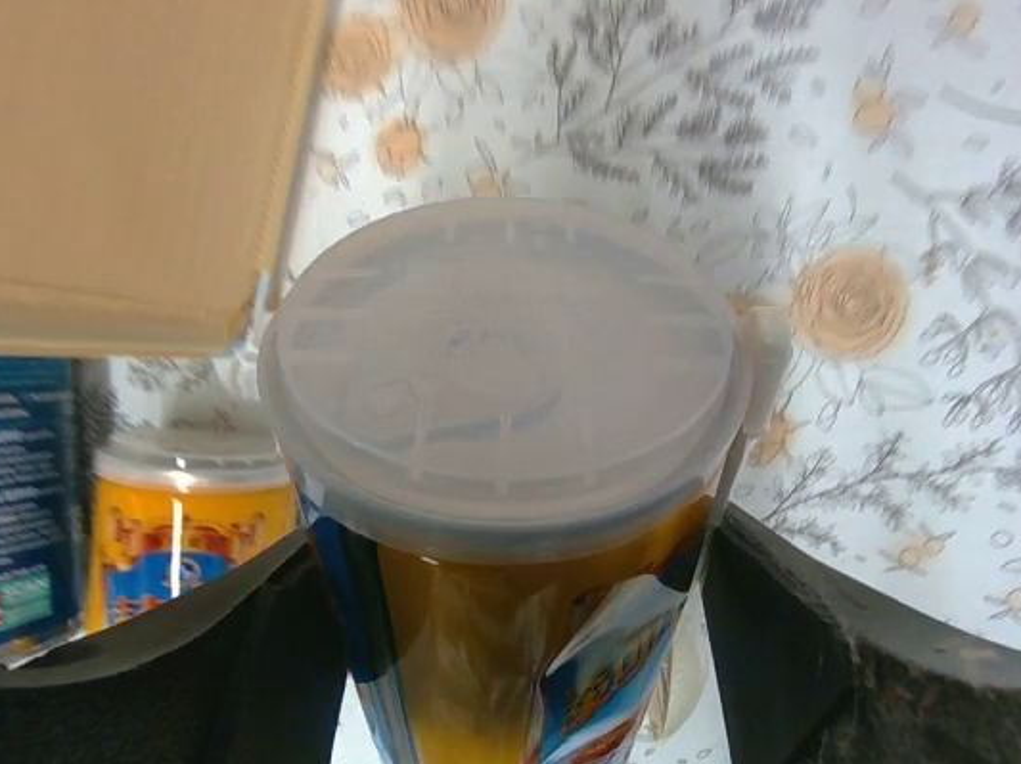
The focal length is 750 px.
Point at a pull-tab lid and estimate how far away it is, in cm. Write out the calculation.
Pixel: (502, 382)
Edges: (259, 380), (740, 380)
Size in the image = 740 - 259 = 481 px
Real size: about 6.1 cm
Depth = focal length * real size / size in the image = 750 * 6.1 / 481 = 9.5 cm
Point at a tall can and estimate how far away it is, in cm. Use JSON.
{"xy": [0, 540], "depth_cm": 25.1}
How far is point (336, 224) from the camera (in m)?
0.289
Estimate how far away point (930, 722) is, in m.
0.061
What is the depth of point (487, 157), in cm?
27.9
